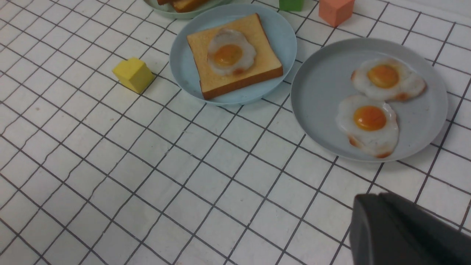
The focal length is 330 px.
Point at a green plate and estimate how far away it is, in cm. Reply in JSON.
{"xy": [182, 16], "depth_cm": 54.8}
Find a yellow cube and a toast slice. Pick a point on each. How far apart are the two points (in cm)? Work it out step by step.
Yellow cube: pixel (131, 71), depth ≈ 47.5 cm
Toast slice: pixel (218, 85), depth ≈ 46.0 cm
Difference across the image ≈ 12.6 cm
Depth difference = 47.5 − 46.0 = 1.5 cm
Total distance = √(difference across the image² + depth difference²) = √(12.6² + 1.5²) = 12.7 cm
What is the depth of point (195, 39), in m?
0.508
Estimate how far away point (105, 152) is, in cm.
45.9
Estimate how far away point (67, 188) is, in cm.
44.2
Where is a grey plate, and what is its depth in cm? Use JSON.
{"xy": [322, 87], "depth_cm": 45.6}
